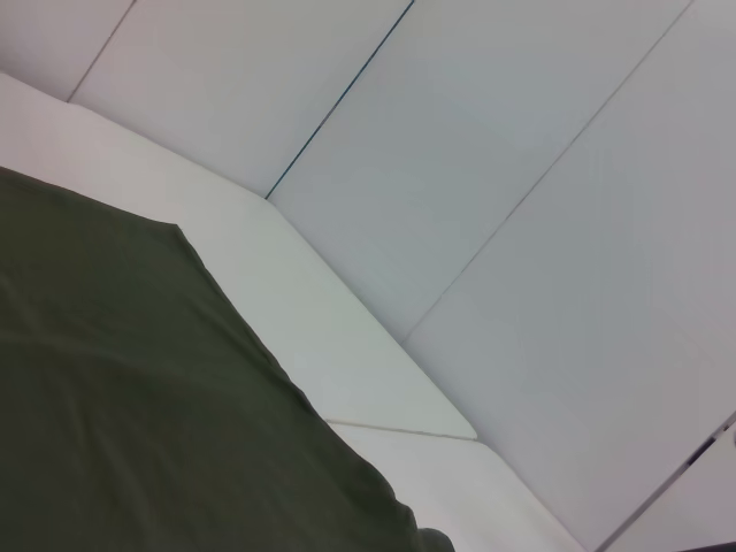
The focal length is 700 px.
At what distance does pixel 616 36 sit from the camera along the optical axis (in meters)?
0.94

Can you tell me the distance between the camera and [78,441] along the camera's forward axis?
0.39 m

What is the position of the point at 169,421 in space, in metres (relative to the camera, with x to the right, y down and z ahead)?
(-0.124, 0.092, 0.460)

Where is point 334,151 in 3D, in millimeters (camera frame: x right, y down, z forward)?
(-43, -216, 1168)

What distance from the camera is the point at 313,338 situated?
78.7 cm

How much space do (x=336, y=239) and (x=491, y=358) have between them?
332 millimetres

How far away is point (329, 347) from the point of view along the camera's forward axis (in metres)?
0.80

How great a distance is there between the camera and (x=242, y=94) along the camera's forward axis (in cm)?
106.1

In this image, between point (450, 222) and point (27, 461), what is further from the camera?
point (450, 222)

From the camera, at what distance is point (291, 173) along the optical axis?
1206 mm

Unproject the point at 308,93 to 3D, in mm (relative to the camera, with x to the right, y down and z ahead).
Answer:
(-83, -302, 1132)

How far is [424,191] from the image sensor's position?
41.64 inches

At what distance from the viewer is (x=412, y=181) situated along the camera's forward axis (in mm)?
1073

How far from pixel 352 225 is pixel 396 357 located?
0.26 m

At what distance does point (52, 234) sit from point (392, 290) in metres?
0.57

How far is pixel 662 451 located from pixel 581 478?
0.10 metres

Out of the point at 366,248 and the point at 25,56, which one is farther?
the point at 366,248

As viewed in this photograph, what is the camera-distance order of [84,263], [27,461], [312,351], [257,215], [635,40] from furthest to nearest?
[257,215] → [635,40] → [312,351] → [84,263] → [27,461]

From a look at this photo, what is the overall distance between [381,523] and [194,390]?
6.76 inches

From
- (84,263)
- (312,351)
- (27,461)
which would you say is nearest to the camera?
(27,461)

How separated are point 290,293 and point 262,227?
0.20 m

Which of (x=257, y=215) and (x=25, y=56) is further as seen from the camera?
(x=257, y=215)

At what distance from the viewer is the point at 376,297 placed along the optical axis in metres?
1.07
